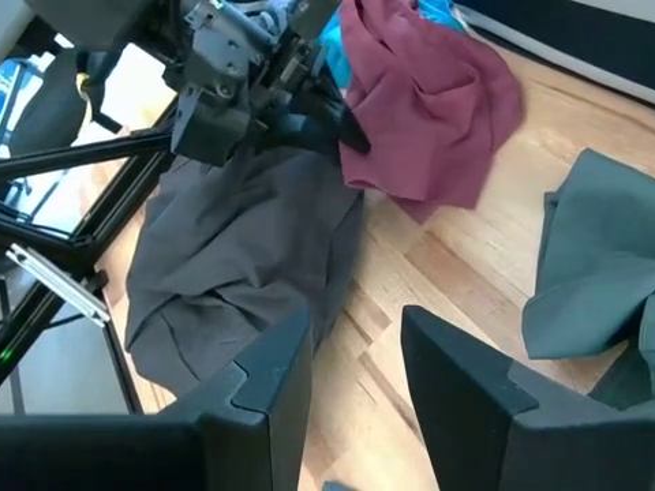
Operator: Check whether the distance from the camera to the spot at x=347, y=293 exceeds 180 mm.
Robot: Yes.
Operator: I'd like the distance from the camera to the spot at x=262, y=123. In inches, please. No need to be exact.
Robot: ~12 in.
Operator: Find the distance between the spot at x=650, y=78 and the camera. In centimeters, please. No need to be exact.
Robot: ~27 cm.
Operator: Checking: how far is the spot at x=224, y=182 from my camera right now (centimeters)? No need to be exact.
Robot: ~34 cm.
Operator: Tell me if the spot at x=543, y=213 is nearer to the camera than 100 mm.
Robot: No.
